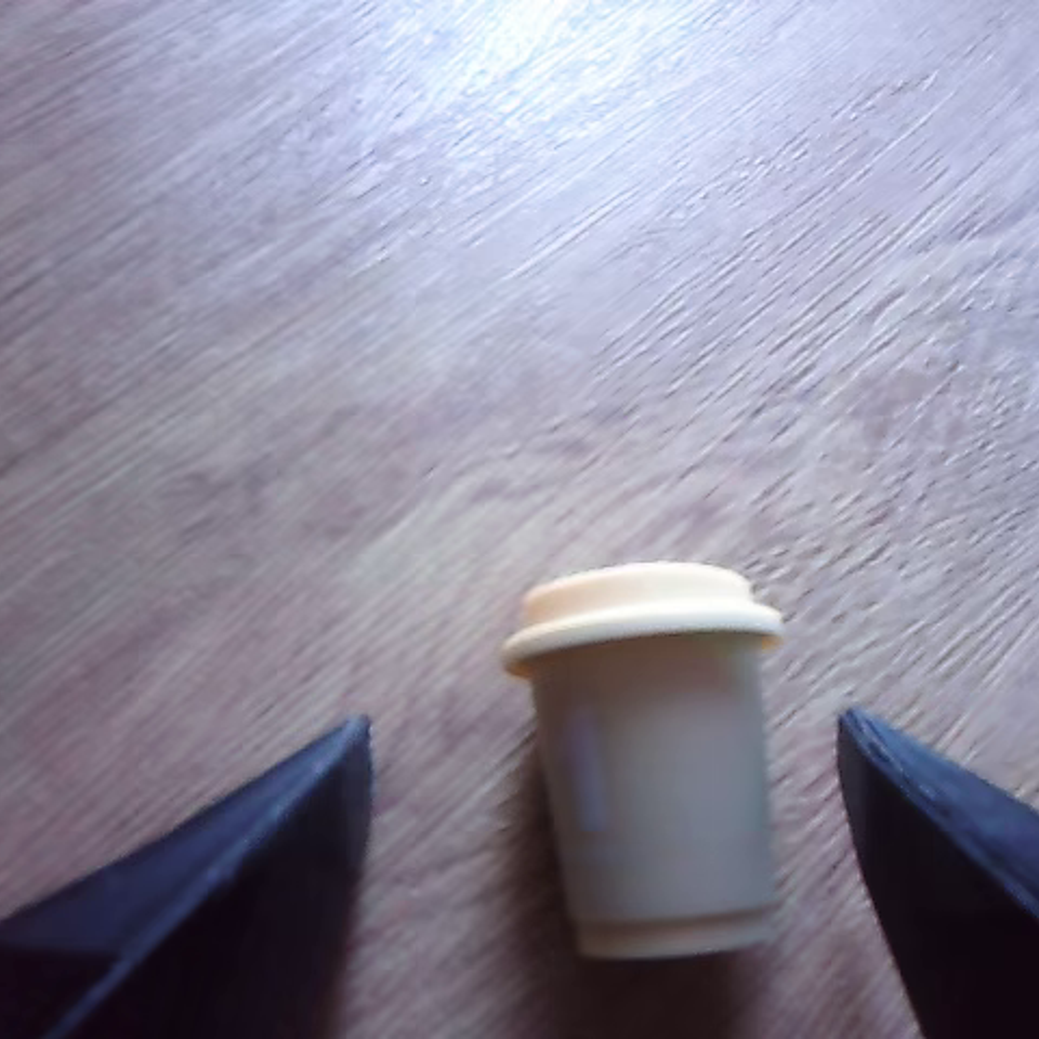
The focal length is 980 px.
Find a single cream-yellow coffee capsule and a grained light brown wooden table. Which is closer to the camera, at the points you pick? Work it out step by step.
Single cream-yellow coffee capsule: pixel (652, 758), depth ≈ 11.5 cm
Grained light brown wooden table: pixel (297, 325), depth ≈ 17.2 cm
Compare the depths: 11.5 < 17.2
Closer: single cream-yellow coffee capsule
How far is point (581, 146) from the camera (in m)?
0.204
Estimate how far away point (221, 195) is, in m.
0.184
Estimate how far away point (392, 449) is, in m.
0.162
